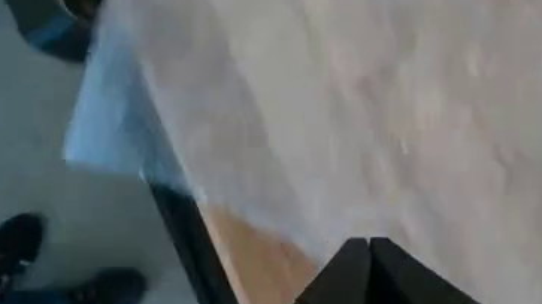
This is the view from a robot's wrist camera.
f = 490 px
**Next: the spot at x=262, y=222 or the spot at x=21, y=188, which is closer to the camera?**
the spot at x=262, y=222

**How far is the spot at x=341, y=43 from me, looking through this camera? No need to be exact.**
25 centimeters

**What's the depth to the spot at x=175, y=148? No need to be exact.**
27 centimeters

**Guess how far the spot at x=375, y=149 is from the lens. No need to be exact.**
24 centimeters

